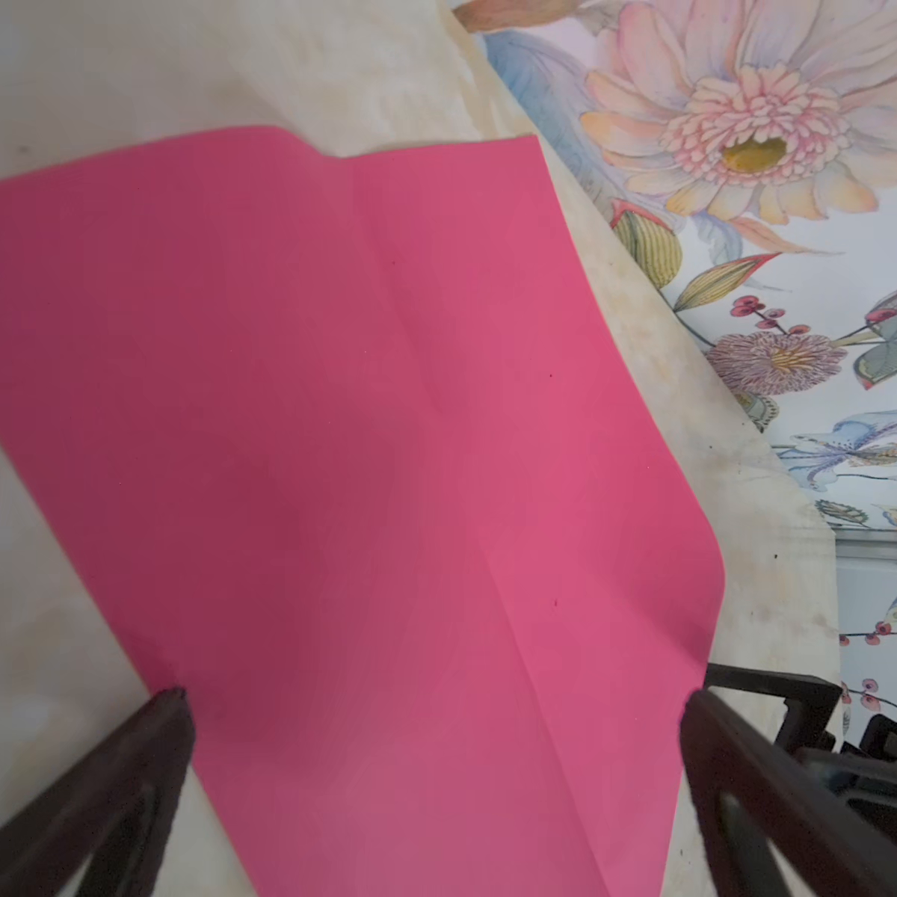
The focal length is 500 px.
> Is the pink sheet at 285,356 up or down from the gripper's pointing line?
up
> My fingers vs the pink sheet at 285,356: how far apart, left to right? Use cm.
left 3.5
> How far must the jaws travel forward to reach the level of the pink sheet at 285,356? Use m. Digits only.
0.051
